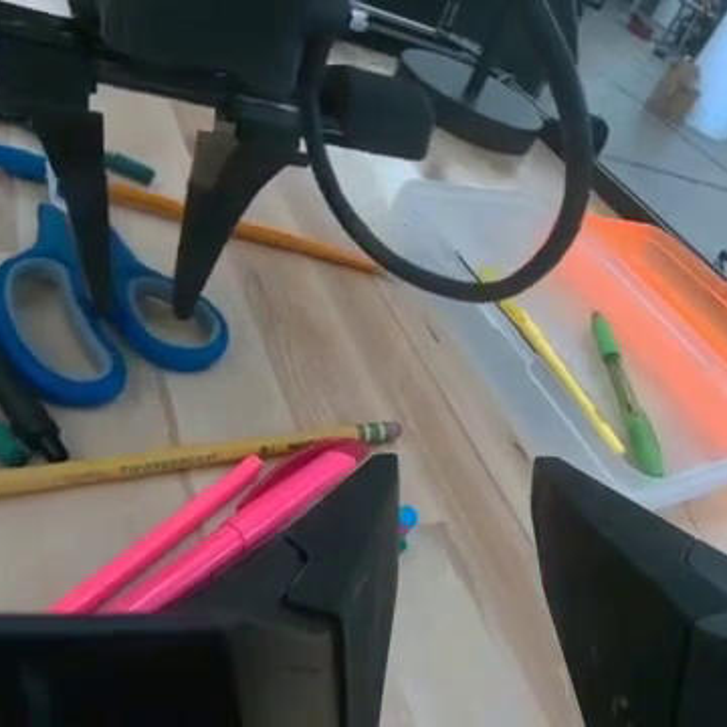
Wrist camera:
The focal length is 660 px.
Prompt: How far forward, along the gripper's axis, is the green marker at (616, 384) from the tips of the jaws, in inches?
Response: 9.0 in

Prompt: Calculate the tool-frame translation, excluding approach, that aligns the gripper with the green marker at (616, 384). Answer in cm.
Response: 10.1 cm right, then 7.5 cm down

